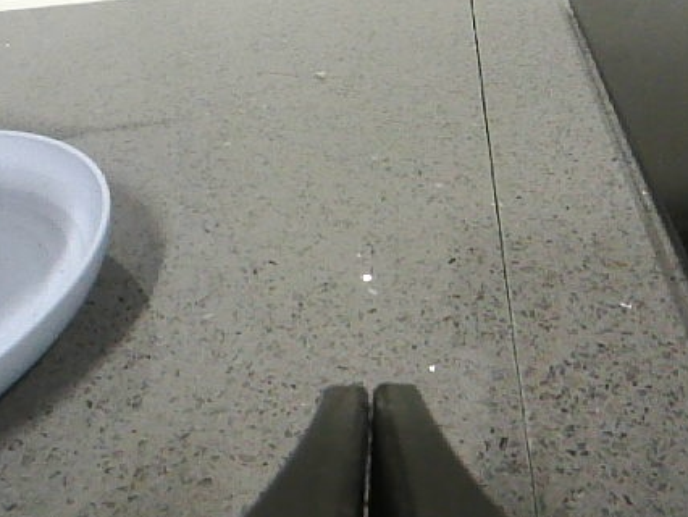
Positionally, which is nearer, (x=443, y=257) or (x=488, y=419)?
(x=488, y=419)

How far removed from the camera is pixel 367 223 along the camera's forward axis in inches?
12.22

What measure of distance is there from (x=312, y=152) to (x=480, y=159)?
80mm

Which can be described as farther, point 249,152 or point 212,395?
point 249,152

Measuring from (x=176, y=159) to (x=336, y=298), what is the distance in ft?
0.50

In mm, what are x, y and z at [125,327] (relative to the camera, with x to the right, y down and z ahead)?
(-75, 24, 278)

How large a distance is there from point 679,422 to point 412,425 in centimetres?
13.4

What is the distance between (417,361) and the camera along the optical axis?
240mm

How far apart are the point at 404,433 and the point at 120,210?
27.7 centimetres

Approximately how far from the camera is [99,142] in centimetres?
42.1

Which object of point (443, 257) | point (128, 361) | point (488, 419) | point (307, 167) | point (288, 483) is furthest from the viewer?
point (307, 167)

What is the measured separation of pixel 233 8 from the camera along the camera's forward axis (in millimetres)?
591

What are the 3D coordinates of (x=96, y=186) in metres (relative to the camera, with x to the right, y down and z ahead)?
(-0.096, -0.028, 0.315)

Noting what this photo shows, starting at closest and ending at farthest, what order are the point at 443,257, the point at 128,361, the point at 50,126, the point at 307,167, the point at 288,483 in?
1. the point at 288,483
2. the point at 128,361
3. the point at 443,257
4. the point at 307,167
5. the point at 50,126

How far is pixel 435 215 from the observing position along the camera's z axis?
0.31m

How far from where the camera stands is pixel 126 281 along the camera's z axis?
0.992 feet

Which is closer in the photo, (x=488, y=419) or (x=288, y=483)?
(x=288, y=483)

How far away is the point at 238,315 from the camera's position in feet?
0.90

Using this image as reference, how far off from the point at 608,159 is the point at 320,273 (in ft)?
0.43

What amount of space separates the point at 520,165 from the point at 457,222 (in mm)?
49

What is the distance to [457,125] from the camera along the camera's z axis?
37.2 cm

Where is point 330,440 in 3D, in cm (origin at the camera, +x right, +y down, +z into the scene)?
(-0.2, 2.2, 9.7)

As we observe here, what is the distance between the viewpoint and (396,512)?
0.08m
